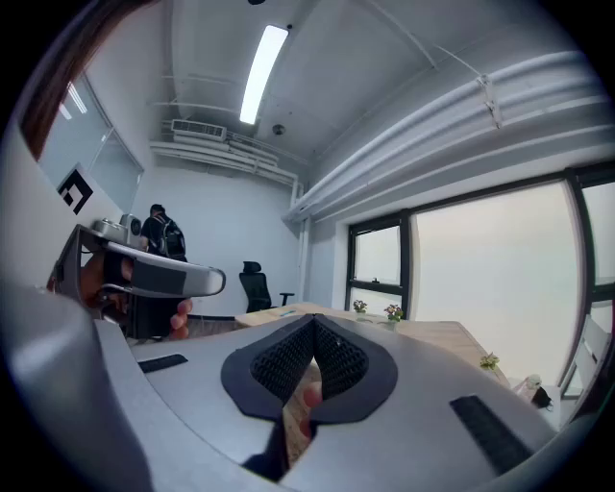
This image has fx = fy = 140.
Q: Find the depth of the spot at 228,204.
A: 7.8 feet.
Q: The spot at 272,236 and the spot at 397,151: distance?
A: 7.8 feet.
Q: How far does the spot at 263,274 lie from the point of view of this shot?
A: 7.6 feet.
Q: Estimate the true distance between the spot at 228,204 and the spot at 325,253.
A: 6.4 feet.
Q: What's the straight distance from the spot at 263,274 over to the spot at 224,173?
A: 6.8 feet.
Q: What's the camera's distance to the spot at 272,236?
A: 8.9 feet.
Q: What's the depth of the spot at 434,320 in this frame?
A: 3.4 feet.
